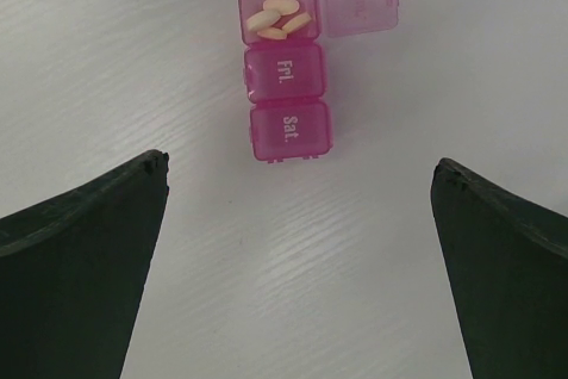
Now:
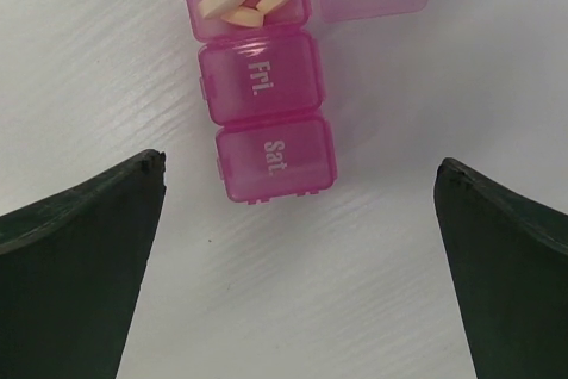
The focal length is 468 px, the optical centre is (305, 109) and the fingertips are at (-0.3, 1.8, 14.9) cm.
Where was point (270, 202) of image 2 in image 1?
[284, 162]
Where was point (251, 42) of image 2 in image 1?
[280, 48]
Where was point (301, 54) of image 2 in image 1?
[313, 58]
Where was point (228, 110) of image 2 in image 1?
[260, 93]
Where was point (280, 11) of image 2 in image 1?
[298, 31]
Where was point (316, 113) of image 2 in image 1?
[320, 99]
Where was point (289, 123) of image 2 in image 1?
[302, 105]
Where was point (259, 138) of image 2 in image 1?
[280, 114]
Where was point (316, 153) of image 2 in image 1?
[318, 127]
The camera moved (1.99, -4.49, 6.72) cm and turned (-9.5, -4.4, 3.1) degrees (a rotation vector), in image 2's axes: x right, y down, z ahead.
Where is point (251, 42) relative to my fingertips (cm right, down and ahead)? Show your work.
Same point in image 1: (280, 48)
Lens distortion: small
Corrected for the turn = (280, 48) rotated by (9.5, 4.4, -3.1) degrees = (310, -33)
Disparity in y = -33 - 42 = -75 px
Pixels from centre = -33 - 109 = -142 px
Depth = (focal length * move down - pixels from centre * move ahead) / disparity = (468 * (-4.49) - (-142) * 6.72) / (-75) = (-2101.32 - (-954.24)) / (-75) = -1147.08 / (-75) = 15.3 cm
Right of the camera = (x - centre x) * depth / focal length = (251 - 305) * 15.3 / 468 = -1.8 cm
Down from the camera = (y - centre y) * depth / focal length = (42 - 109) * 15.3 / 468 = -2.2 cm
From the fingertips = (right, down, depth) - fingertips = (-1.8, -2.2, 15.3) - (-0.3, 1.8, 14.9) = (-1.5, -4.0, 0.4) cm
Between the fingers? no
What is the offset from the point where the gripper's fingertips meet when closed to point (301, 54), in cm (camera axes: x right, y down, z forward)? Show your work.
Same point in image 1: (313, 58)
Lens distortion: small
Corrected for the turn = (313, 58) rotated by (9.5, 4.4, -3.1) degrees = (345, -24)
Disparity in y = -24 - 54 = -78 px
Pixels from centre = -24 - 109 = -133 px
Depth = (focal length * move down - pixels from centre * move ahead) / disparity = (468 * (-4.49) - (-133) * 6.72) / (-78) = (-2101.32 - (-893.76)) / (-78) = -1207.56 / (-78) = 15.5 cm
Right of the camera = (x - centre x) * depth / focal length = (301 - 305) * 15.5 / 468 = -0.1 cm
Down from the camera = (y - centre y) * depth / focal length = (54 - 109) * 15.5 / 468 = -1.8 cm
From the fingertips = (right, down, depth) - fingertips = (-0.1, -1.8, 15.5) - (-0.3, 1.8, 14.9) = (0.2, -3.6, 0.6) cm
Between the fingers? no
